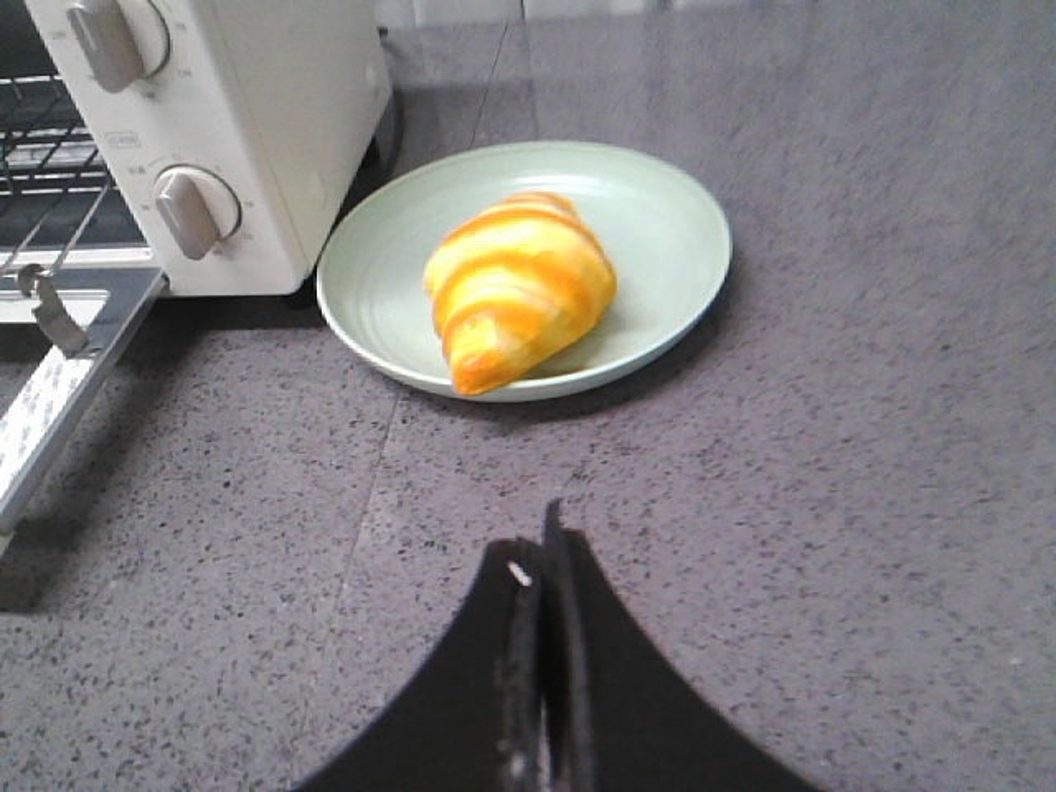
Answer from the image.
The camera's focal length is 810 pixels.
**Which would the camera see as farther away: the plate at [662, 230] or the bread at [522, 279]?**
The plate is the more distant one.

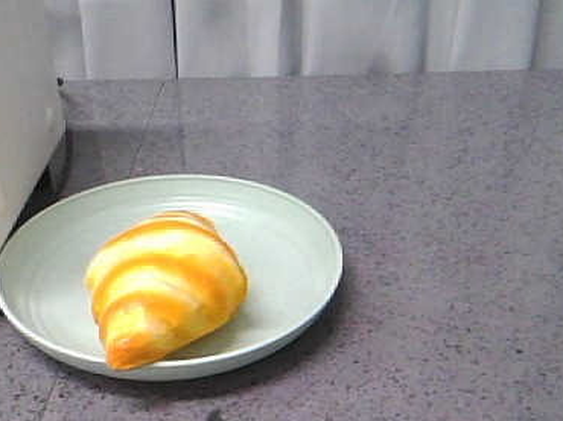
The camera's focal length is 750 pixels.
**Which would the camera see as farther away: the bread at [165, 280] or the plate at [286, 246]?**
The plate is the more distant one.

